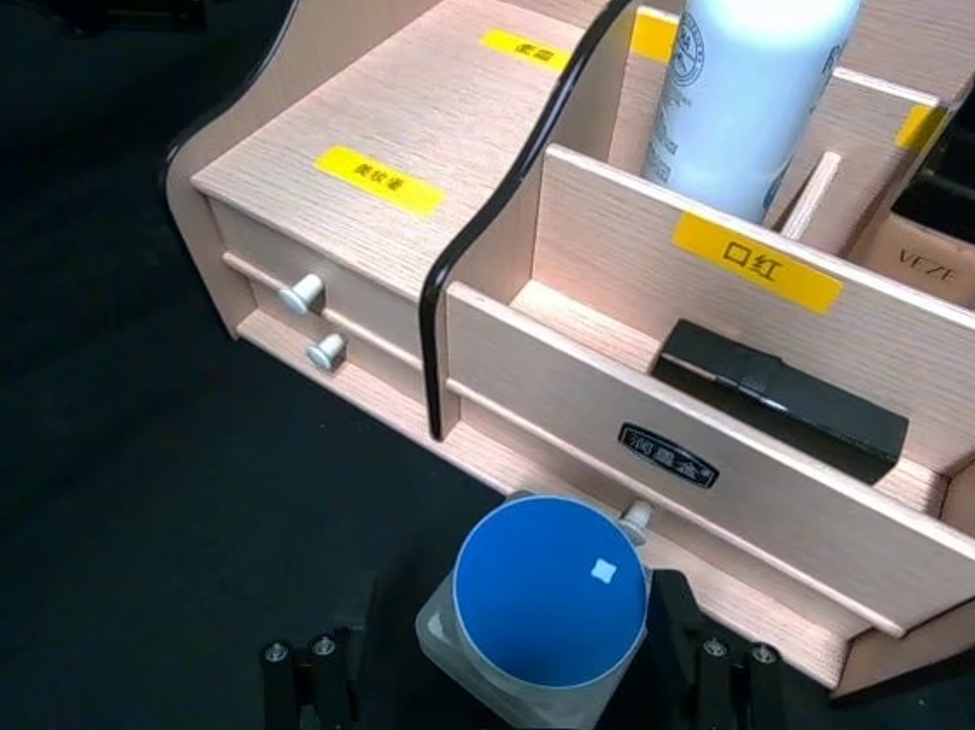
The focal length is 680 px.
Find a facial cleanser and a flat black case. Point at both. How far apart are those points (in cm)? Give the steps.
Facial cleanser: at (756, 83), depth ≈ 17.5 cm
Flat black case: at (780, 394), depth ≈ 21.2 cm
Gap across the image ≈ 8.5 cm
Depth gap = 21.2 - 17.5 = 3.7 cm
Distance = √(gap across the image² + depth gap²) = √(8.5² + 3.7²) = 9.3 cm
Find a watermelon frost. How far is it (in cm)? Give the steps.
Location: (549, 591)
Opposite edges: (484, 704), (604, 513)
Span in pixels = √((604 - 484)² + (704 - 513)²) = 226 px
Real span ≈ 6.8 cm
Distance from the camera = focal length · real span / span in pixels = 680 · 6.8 / 226 = 20.5 cm
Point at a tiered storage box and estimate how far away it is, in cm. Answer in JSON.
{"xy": [451, 118], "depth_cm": 26.2}
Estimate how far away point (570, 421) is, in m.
0.212
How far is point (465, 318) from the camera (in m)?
0.205
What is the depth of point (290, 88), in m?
0.261
